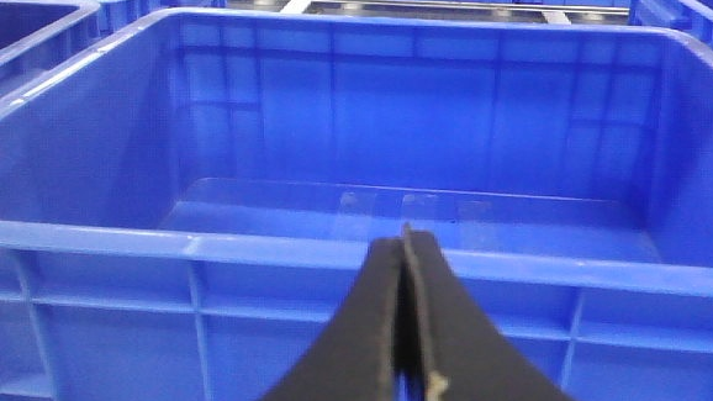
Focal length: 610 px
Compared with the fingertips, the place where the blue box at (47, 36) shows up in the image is higher.
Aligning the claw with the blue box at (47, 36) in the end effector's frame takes 9.8 in to the left and 1.2 in down.
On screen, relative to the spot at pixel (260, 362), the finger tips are higher.
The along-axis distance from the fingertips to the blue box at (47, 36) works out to 12.8 in.
